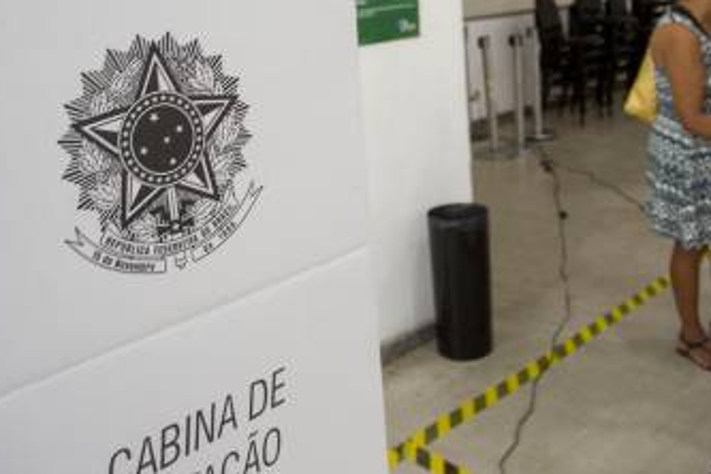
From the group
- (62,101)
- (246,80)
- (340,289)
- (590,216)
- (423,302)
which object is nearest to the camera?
(62,101)

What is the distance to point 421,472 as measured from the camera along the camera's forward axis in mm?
2281

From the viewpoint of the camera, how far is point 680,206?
2401 millimetres

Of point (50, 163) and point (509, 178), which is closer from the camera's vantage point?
point (50, 163)

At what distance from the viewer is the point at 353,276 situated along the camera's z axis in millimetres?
834

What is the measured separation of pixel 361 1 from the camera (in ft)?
7.89

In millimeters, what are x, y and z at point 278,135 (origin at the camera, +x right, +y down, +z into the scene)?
(-72, -98, 719)

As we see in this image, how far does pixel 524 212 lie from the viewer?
4417 mm

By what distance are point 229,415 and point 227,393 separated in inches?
0.9

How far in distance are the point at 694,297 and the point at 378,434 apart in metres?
2.03

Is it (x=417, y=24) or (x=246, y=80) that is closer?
(x=246, y=80)

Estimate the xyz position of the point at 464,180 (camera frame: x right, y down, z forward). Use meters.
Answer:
(0.44, -0.23, 2.99)

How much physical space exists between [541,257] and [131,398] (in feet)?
10.8

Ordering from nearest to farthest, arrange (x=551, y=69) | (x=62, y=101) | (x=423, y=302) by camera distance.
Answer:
1. (x=62, y=101)
2. (x=423, y=302)
3. (x=551, y=69)

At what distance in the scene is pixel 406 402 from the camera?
2.66 meters

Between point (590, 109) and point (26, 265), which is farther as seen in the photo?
point (590, 109)

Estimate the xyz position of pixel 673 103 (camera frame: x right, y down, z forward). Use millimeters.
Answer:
(995, -417, 2284)

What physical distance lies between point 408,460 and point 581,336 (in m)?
0.98

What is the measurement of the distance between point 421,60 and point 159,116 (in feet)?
7.13

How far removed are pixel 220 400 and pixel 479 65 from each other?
518cm

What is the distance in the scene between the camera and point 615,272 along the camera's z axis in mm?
3510

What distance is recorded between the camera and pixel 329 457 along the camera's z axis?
868 millimetres

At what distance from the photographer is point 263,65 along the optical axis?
69 cm
